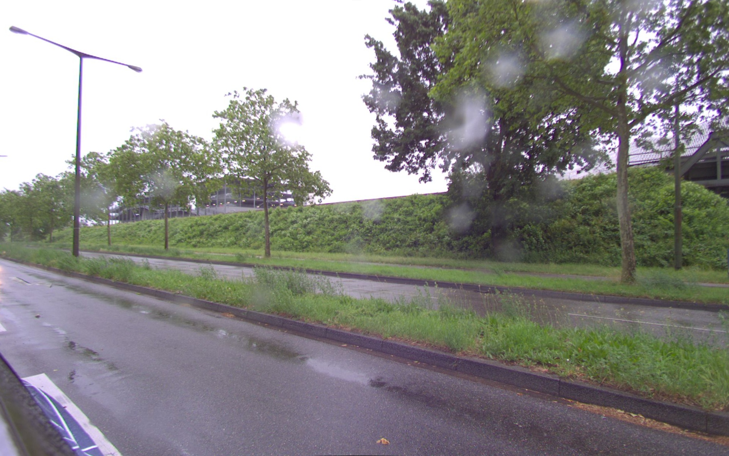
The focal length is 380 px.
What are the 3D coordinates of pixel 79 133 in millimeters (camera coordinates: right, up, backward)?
(-13233, 4281, -17944)

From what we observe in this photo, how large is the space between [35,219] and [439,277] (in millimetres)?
86824

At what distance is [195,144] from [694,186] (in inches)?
1433

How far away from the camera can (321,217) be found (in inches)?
1672

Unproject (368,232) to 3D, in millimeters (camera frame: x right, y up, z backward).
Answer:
(866, -530, -34915)

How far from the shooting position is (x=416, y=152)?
87.7ft

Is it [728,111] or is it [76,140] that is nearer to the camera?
[728,111]

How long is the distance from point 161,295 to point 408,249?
2257 centimetres

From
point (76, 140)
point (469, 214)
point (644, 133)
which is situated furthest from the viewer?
point (469, 214)

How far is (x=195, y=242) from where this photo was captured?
52144 mm

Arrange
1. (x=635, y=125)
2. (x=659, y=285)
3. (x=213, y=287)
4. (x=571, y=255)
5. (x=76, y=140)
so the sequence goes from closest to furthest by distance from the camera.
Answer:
(x=213, y=287), (x=659, y=285), (x=635, y=125), (x=76, y=140), (x=571, y=255)

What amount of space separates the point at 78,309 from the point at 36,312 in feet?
2.32

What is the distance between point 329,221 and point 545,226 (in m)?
22.6

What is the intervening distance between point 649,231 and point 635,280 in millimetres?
12366

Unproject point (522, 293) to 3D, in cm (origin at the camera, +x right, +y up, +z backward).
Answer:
(487, -194, -1128)

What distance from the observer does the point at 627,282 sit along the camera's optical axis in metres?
11.1

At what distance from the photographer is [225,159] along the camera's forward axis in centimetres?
2410

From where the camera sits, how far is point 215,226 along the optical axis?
193 feet

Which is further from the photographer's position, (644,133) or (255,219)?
(255,219)

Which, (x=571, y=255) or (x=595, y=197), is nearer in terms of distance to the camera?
(x=571, y=255)

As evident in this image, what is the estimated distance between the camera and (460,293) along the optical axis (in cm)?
1096

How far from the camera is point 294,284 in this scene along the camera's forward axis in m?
8.22

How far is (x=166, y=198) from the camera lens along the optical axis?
3040 cm
